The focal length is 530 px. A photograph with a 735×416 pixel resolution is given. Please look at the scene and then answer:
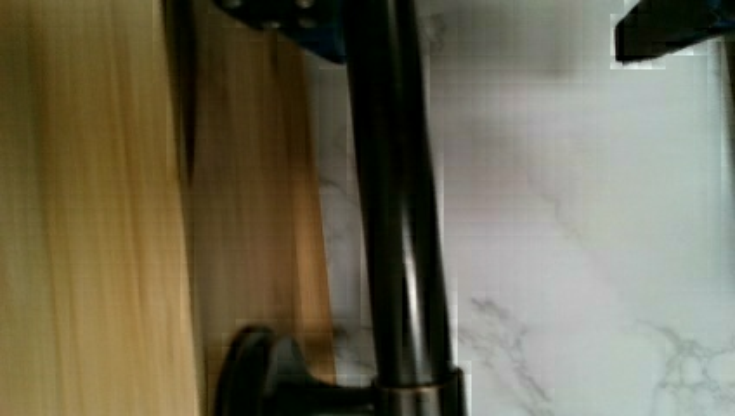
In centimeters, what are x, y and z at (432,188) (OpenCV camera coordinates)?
(1.6, -0.4, 14.7)

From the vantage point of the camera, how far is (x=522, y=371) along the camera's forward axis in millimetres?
225

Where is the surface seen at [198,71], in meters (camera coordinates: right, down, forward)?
(-0.044, -0.033, 0.135)

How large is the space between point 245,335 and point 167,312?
4.3 centimetres

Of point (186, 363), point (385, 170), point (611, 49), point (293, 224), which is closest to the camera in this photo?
point (186, 363)

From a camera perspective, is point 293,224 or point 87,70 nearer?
point 87,70

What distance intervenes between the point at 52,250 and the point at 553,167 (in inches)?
7.22

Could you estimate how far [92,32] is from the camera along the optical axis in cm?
11.0

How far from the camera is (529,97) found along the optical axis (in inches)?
8.92

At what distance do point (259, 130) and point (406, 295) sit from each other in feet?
0.251

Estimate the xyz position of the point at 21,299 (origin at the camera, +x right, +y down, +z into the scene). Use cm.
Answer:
(-7.3, 2.0, 11.1)

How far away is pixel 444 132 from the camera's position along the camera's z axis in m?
0.231

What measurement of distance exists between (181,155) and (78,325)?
0.131 ft

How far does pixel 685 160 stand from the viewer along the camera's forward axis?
0.217m

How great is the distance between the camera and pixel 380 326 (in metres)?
0.144

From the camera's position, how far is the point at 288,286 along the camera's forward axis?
0.190 meters

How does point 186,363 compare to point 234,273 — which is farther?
point 234,273

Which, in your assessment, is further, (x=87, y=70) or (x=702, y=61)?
(x=702, y=61)

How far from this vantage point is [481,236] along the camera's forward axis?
0.749ft

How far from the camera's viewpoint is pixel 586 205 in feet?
0.729

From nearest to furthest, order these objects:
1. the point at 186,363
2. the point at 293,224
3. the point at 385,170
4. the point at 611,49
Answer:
the point at 186,363, the point at 385,170, the point at 293,224, the point at 611,49

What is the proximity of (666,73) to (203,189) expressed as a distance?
7.45 inches

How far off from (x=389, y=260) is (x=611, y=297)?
0.123 metres
